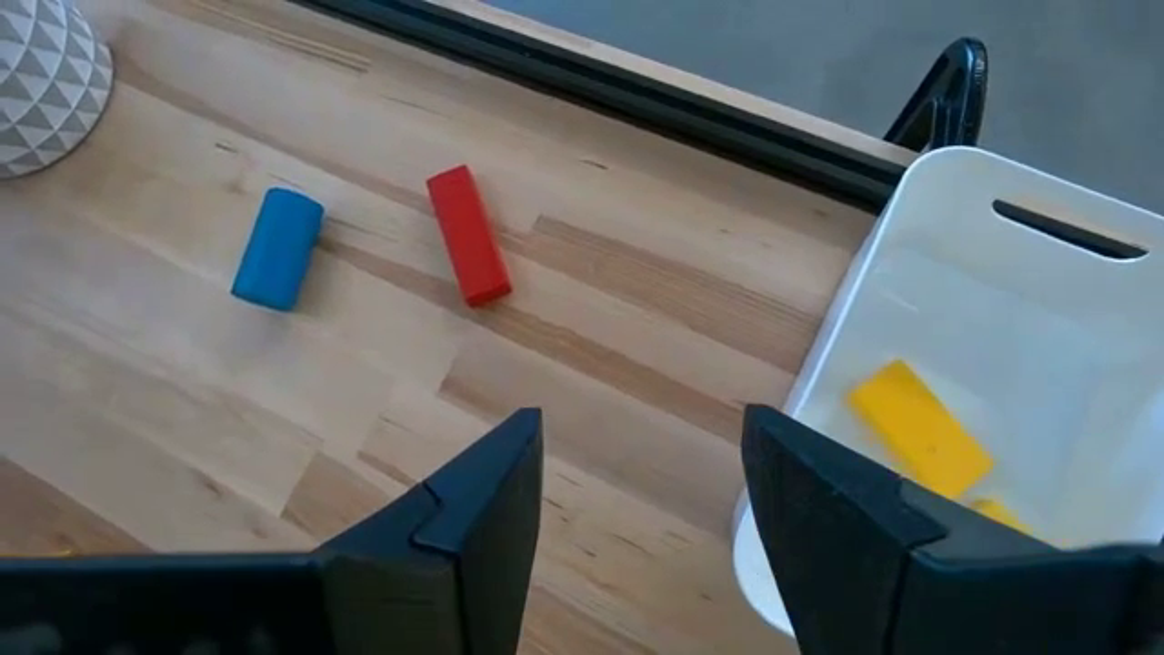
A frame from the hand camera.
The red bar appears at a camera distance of 319 mm.
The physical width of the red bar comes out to 28 mm.
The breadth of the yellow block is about 35 mm.
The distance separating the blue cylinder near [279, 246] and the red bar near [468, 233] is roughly 103 mm.
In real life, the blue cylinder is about 65 mm long.
